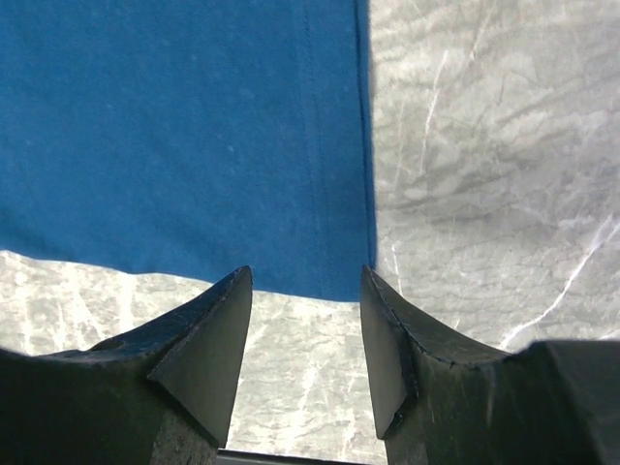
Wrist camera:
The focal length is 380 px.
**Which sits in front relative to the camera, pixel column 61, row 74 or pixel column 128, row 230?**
pixel column 61, row 74

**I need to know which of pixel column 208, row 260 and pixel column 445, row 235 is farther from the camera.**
pixel column 208, row 260

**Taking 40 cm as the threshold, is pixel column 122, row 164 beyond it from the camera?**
no

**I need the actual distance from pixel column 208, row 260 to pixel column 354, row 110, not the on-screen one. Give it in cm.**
11.2 cm

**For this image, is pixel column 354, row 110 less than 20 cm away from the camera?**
yes

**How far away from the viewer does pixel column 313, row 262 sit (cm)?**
19.7 cm

